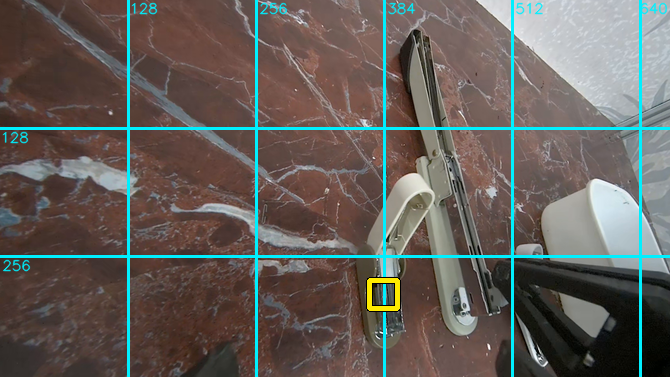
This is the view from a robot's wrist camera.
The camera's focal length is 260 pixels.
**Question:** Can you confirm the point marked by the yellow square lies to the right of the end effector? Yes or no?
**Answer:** Yes

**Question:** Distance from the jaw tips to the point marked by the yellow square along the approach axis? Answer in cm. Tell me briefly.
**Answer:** Still 7.2 cm.

